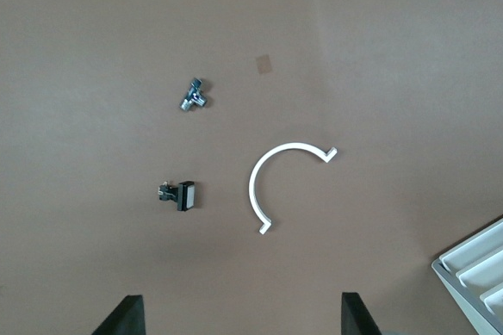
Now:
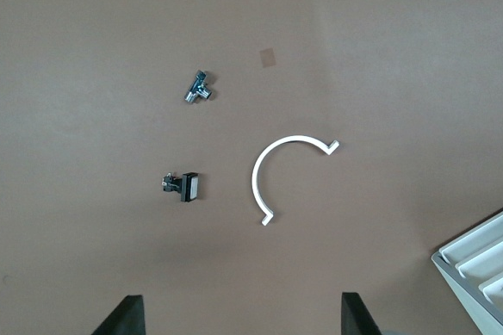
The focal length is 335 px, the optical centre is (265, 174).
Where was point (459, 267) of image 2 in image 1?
[460, 275]
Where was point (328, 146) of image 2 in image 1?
[326, 154]
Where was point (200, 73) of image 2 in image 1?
[195, 81]
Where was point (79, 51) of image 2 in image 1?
[73, 59]
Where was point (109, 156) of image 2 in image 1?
[105, 165]
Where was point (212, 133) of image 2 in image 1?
[208, 140]
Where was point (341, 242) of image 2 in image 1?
[340, 250]
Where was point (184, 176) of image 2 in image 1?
[180, 184]
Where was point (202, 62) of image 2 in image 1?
[198, 69]
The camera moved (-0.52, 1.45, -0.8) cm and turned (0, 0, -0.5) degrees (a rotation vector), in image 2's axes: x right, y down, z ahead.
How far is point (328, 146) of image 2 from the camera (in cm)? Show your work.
Same point in image 1: (326, 154)
Lens distortion: small
Without the rotation = (326, 154) rotated by (0, 0, 0.5) degrees = (326, 155)
Parallax in y = 155 − 146 = 9 px, too small to triangulate
Depth by eye ≈ 58.9 cm
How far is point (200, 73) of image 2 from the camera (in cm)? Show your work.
Same point in image 1: (195, 81)
Lens distortion: small
Without the rotation = (195, 81) rotated by (0, 0, 0.5) degrees = (196, 80)
Parallax in y = 80 − 73 = 7 px, too small to triangulate
Depth by eye ≈ 58.3 cm
